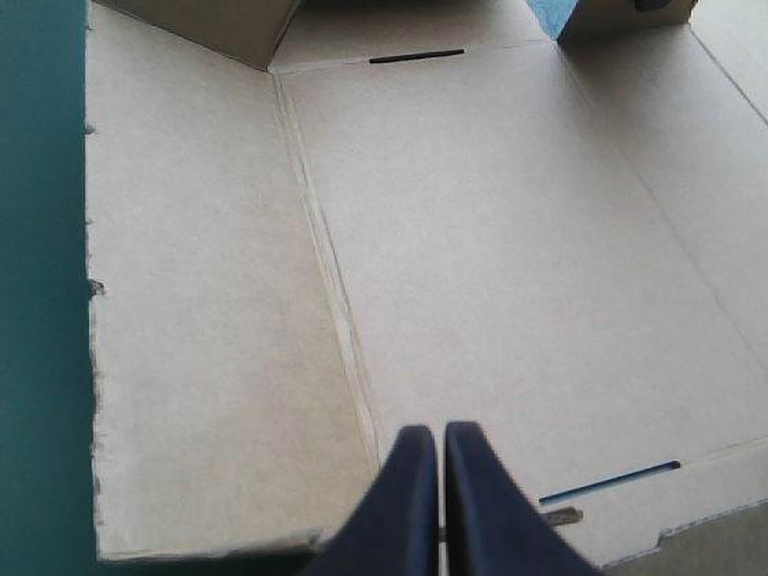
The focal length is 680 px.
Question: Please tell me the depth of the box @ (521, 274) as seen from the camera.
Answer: 12.7 in.

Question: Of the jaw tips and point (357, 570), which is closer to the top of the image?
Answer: The jaw tips.

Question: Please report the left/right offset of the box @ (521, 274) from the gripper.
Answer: Right by 1.7 in.

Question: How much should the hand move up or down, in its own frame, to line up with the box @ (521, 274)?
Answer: Down by 1.3 in.

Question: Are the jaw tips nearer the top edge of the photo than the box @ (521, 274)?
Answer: No.

